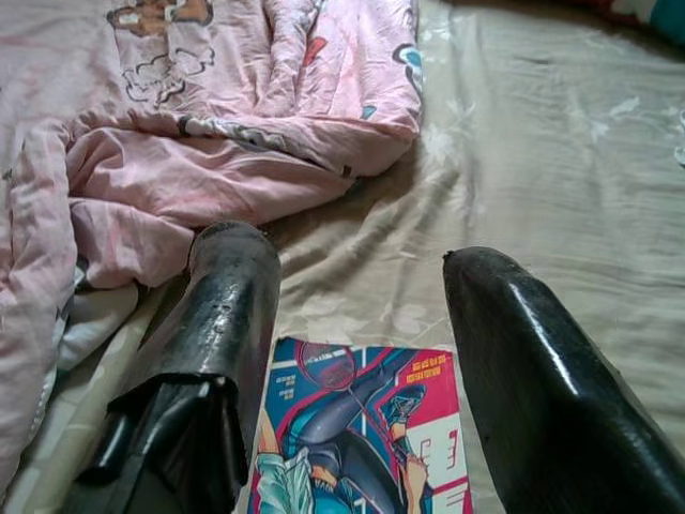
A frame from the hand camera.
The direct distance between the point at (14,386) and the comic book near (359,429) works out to 23.2 centimetres.
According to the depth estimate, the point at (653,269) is 42.9 centimetres from the camera.
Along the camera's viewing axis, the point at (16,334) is 28.9 centimetres out.
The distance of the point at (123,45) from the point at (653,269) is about 74.9 centimetres.
